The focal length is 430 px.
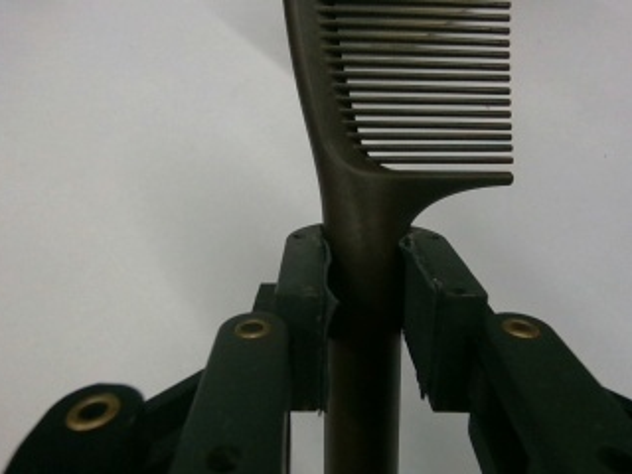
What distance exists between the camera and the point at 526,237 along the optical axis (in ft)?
0.628

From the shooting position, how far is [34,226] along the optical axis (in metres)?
0.208

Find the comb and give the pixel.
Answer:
[403, 109]

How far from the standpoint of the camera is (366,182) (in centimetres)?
8.7

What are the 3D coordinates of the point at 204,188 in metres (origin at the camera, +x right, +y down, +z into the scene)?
(-0.055, -0.024, 0.213)

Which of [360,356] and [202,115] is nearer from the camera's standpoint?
[360,356]

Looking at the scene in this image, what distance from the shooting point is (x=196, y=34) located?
0.264 meters

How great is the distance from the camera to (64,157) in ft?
0.745

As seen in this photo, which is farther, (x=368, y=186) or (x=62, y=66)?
(x=62, y=66)

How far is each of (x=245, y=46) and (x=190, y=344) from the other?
17.7 cm

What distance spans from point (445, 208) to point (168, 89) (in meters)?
0.166

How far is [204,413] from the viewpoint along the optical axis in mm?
53

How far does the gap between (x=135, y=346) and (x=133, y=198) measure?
74 millimetres

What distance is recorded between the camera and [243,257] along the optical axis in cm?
19.5

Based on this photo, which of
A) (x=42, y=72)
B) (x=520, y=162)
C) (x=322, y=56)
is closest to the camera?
(x=322, y=56)

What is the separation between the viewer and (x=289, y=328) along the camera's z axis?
7.4 cm

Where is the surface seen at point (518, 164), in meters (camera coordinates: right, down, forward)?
(0.100, -0.036, 0.209)

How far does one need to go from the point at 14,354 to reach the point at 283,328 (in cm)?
16.7
